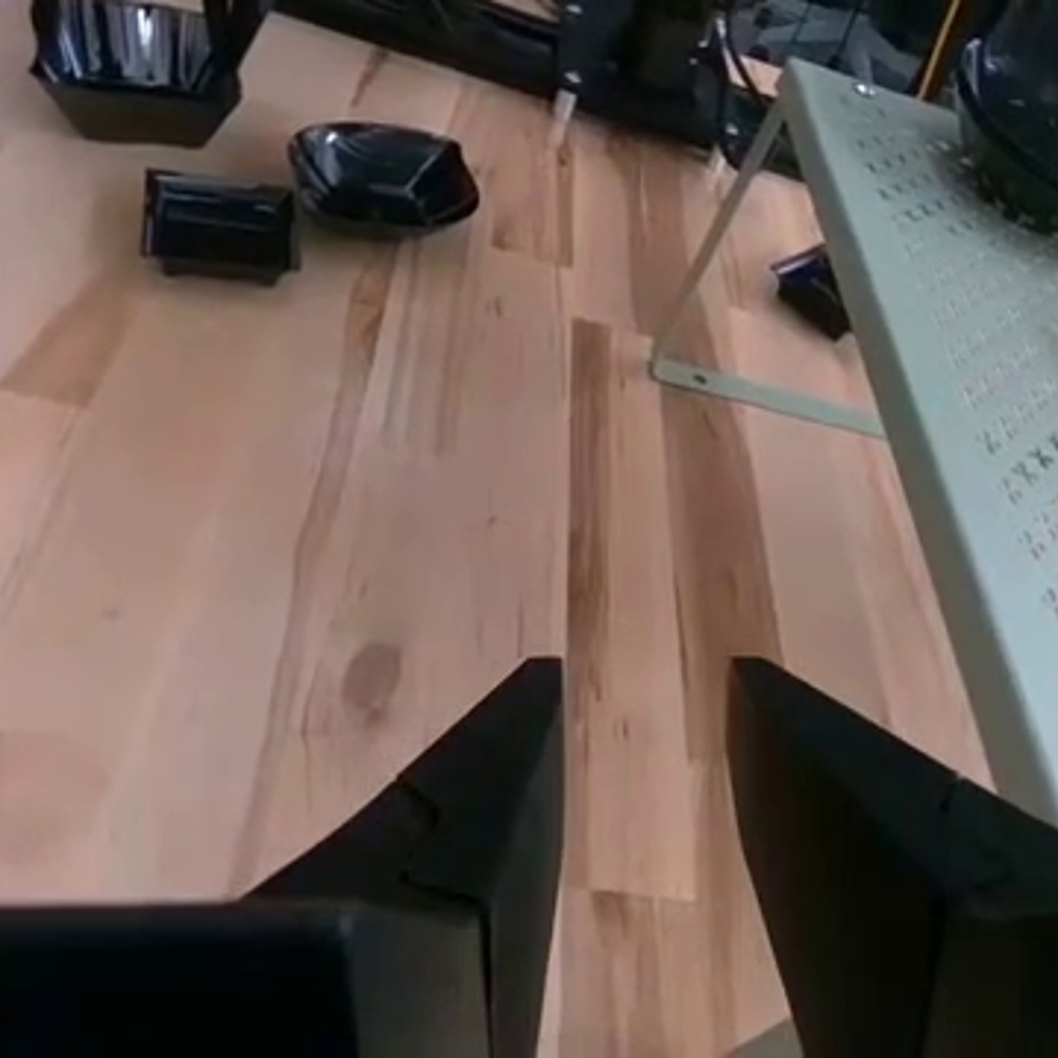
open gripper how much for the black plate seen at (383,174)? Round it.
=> approx. 9 centimeters
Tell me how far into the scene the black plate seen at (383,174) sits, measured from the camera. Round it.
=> approx. 45 centimeters
